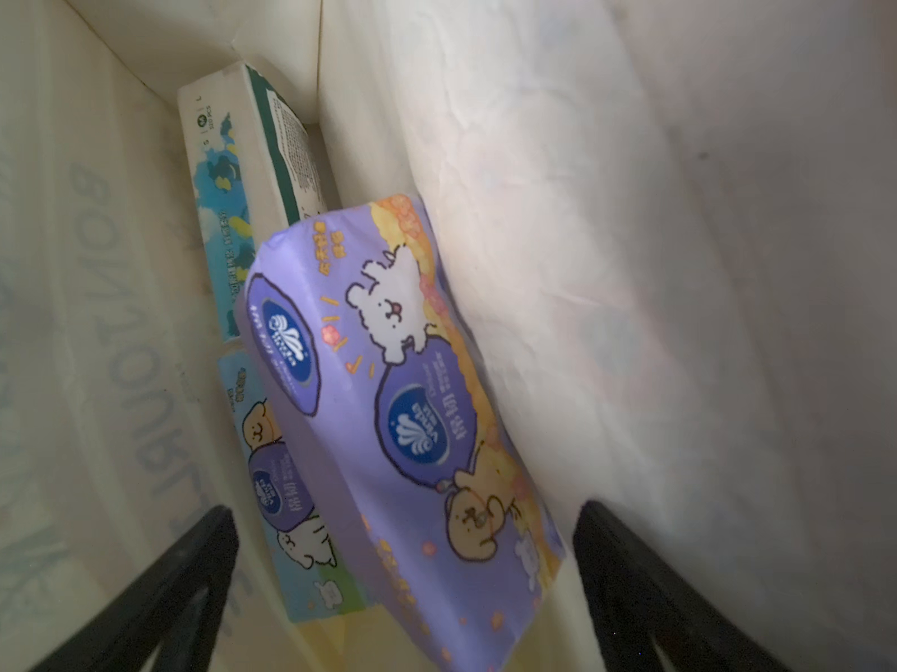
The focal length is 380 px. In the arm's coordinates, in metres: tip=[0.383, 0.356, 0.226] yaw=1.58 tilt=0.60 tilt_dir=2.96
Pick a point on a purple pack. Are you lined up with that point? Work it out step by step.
Purple pack: pixel (400, 407)
Spot straight below the gripper: (410, 535)
Error right in the image ≈ -0.003 m
Error up in the image ≈ 0.031 m
Image right, in the arm's axes = (cos(yaw), sin(yaw)) = (cos(1.58), sin(1.58)) = (-0.009, 1.000)
Image up, in the arm's axes = (-sin(yaw), cos(yaw)) = (-1.000, -0.009)
Move = error right × image right + error up × image up = -0.003 × (-0.009, 1.000) + 0.031 × (-1.000, -0.009) = (-0.031, -0.003) m
Target = tip + move = (0.383, 0.356) + (-0.031, -0.003) = (0.352, 0.353) m
Distance to move = √((-0.031)² + (-0.003)²) = 0.031 m
Lined up (within 0.02 m)? 0.031 ≥ 0.02, so no
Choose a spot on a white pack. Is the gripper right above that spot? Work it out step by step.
White pack: pixel (249, 191)
Spot straight below the gripper: (410, 535)
Error right in the image ≈ -0.067 m
Error up in the image ≈ 0.122 m
Image right, in the arm's axes = (cos(yaw), sin(yaw)) = (cos(1.58), sin(1.58)) = (-0.009, 1.000)
Image up, in the arm's axes = (-sin(yaw), cos(yaw)) = (-1.000, -0.009)
Move = error right × image right + error up × image up = -0.067 × (-0.009, 1.000) + 0.122 × (-1.000, -0.009) = (-0.121, -0.068) m
Target = tip + move = (0.383, 0.356) + (-0.121, -0.068) = (0.262, 0.288) m
Distance to move = √((-0.121)² + (-0.068)²) = 0.139 m
Lined up (within 0.02 m)? 0.139 ≥ 0.02, so no
